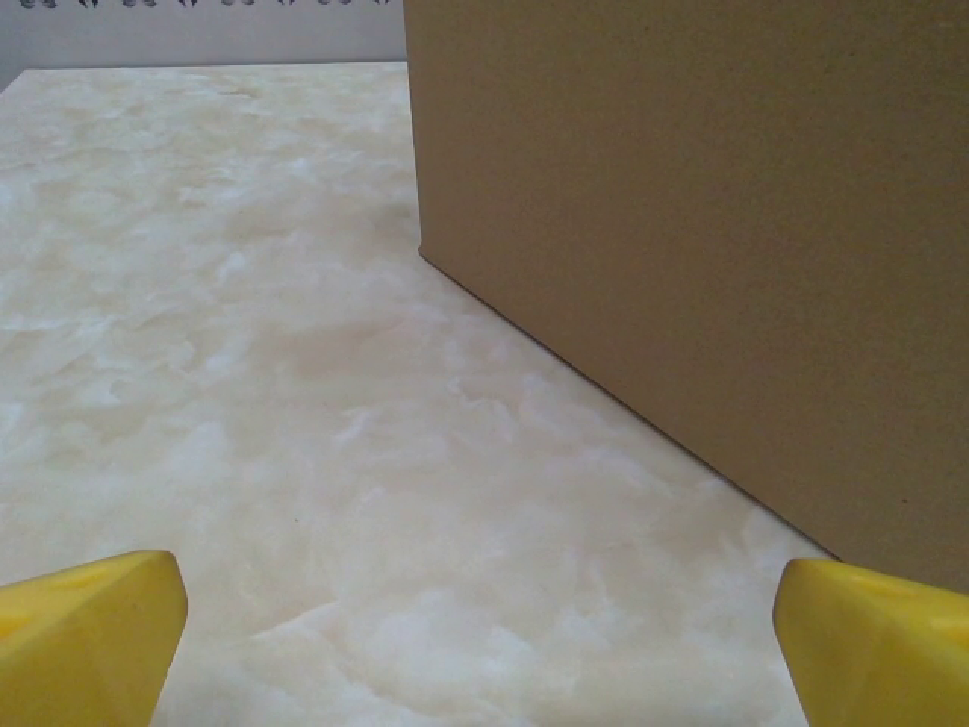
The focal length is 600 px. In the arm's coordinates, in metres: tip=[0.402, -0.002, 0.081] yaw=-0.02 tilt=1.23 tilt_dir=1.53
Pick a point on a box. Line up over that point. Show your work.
Box: pixel (707, 196)
Going straight down, the gripper lands at: (466, 708)
Offset right in the image ≈ 0.052 m
Offset up in the image ≈ 0.084 m
Image right, in the arm's axes = (cos(yaw), sin(yaw)) = (cos(-0.02), sin(-0.02)) = (1.000, -0.020)
Image up, in the arm's axes = (-sin(yaw), cos(yaw)) = (0.020, 1.000)
Move = offset right × image right + offset up × image up = 0.052 × (1.000, -0.020) + 0.084 × (0.020, 1.000) = (0.054, 0.083) m
Target = tip + move = (0.402, -0.002) + (0.054, 0.083) = (0.456, 0.081) m
Length of the move = √(0.054² + 0.083²) = 0.099 m
Lined up already (within 0.02 m)? 0.099 ≥ 0.02, so no
